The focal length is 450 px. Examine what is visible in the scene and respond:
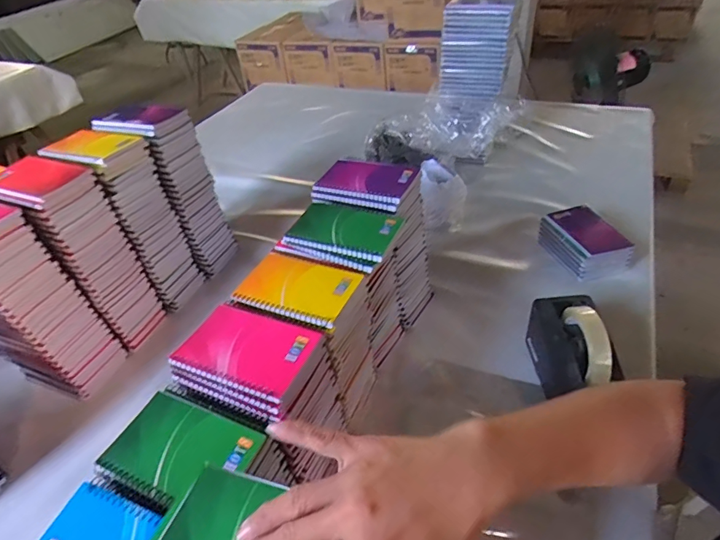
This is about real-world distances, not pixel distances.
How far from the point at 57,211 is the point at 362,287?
0.41 metres

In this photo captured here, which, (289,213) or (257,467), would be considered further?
(289,213)

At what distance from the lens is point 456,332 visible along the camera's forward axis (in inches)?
27.96

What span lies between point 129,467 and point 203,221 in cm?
50.2

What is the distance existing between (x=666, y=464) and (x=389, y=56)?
198.5 cm

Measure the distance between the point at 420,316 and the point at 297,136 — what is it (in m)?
1.00

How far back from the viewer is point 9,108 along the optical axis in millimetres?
1903

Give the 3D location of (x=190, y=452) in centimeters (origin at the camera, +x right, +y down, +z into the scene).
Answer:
(-14.8, 16.0, 39.7)

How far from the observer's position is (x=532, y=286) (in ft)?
2.48

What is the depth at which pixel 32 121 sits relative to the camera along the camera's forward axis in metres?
1.96

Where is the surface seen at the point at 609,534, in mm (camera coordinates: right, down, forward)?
(263, 279, 479)

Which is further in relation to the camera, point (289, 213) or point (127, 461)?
point (289, 213)

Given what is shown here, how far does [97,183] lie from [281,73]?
1.78 m

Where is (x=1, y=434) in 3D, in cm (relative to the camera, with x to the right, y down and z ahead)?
(-50.4, 23.2, 63.9)

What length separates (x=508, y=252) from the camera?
0.82 meters

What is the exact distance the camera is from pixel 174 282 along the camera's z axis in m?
0.78

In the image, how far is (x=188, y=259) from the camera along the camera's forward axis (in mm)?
802

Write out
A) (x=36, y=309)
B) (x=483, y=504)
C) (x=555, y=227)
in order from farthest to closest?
1. (x=555, y=227)
2. (x=36, y=309)
3. (x=483, y=504)

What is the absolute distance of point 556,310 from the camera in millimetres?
589

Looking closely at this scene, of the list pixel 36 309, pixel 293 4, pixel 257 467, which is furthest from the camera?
pixel 293 4

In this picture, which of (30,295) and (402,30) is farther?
(402,30)

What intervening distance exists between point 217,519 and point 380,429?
335 millimetres

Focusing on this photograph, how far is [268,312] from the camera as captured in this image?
48.5 centimetres
